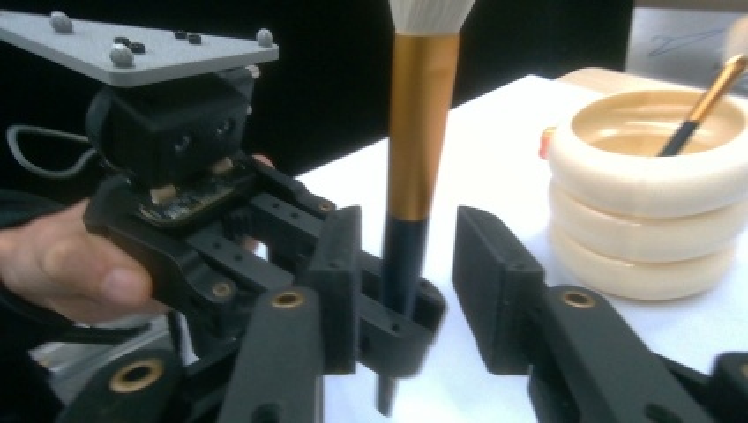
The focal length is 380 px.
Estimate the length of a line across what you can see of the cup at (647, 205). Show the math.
Real size ≈ 12.7 cm
Edges: (647, 90), (647, 298)
Size in the image = 298 - 90 = 208 px
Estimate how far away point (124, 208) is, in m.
0.139
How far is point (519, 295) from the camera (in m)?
0.074
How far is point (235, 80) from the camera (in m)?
0.160
